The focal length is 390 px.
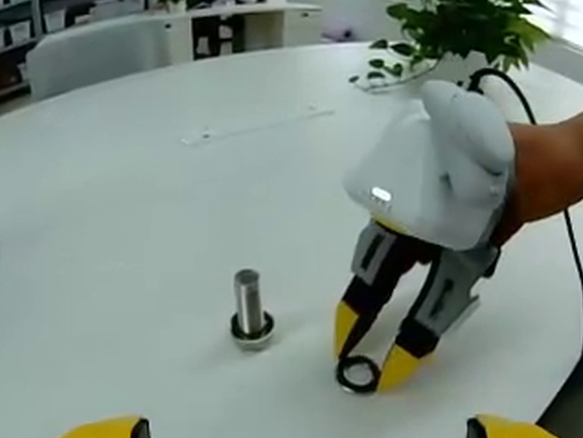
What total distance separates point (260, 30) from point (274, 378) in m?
3.228

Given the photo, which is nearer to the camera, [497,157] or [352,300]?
[497,157]

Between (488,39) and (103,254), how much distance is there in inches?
36.05

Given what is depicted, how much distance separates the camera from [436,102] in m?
0.159

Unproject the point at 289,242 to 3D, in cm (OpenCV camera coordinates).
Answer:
(-0.2, 2.4, 40.8)

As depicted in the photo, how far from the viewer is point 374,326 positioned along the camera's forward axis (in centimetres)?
31.6

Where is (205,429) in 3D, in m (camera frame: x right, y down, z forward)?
(-0.061, 0.145, 0.237)

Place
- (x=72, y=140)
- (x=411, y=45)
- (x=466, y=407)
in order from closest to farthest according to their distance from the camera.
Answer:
(x=466, y=407)
(x=72, y=140)
(x=411, y=45)

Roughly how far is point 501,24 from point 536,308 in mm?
744

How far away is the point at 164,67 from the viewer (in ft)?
3.494

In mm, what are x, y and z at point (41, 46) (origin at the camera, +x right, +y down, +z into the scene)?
(-698, -501, 855)

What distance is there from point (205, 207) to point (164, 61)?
80.2 cm

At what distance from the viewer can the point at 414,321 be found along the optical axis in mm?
235

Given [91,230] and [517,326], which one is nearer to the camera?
[517,326]

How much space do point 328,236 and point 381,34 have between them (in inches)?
126.05

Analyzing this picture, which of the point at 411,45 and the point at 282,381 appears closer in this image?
the point at 282,381

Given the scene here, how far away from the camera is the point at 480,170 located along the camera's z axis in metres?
0.151

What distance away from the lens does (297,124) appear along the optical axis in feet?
2.224

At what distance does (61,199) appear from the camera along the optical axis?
1.559 ft

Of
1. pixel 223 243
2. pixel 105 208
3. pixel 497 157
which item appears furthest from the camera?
pixel 105 208

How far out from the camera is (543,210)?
196 mm

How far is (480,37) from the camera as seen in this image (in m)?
0.781

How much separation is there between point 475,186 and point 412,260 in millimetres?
119
